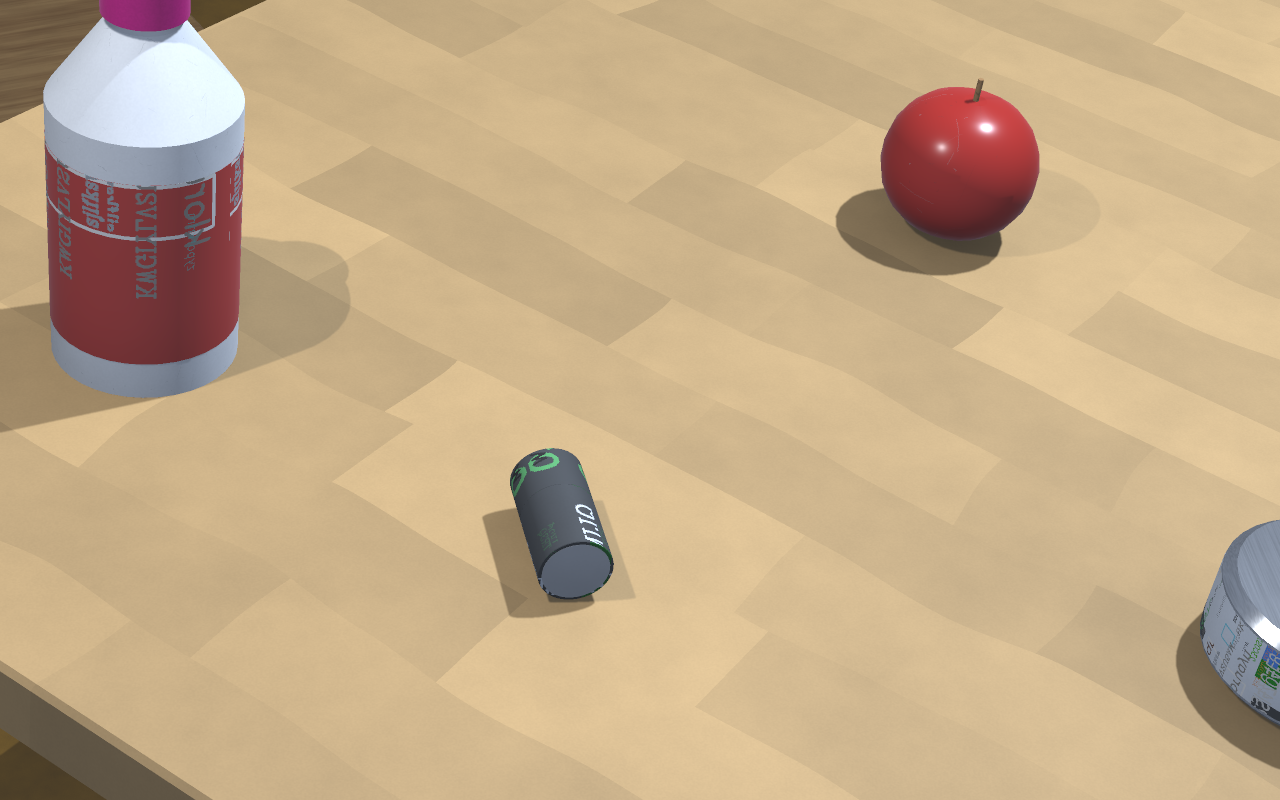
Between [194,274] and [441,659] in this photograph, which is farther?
[194,274]

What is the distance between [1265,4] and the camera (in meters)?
1.202

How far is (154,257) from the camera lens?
76.3 centimetres

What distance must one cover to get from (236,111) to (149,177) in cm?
3.9

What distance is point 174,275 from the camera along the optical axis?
77.1cm

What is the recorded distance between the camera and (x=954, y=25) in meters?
1.130

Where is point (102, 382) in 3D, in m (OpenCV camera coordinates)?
(-0.194, -0.006, 0.796)

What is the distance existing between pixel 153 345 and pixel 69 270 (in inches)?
1.54

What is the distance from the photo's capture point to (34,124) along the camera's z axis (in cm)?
93.6

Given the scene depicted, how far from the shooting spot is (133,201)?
0.748 meters

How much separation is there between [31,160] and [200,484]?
0.221 meters

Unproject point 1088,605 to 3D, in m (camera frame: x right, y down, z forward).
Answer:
(0.158, 0.072, 0.777)

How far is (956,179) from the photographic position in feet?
3.019

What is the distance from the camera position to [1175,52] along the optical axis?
1.139m

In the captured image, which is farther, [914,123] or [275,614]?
[914,123]

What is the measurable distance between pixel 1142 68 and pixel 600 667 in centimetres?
54.6

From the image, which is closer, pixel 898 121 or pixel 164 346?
pixel 164 346
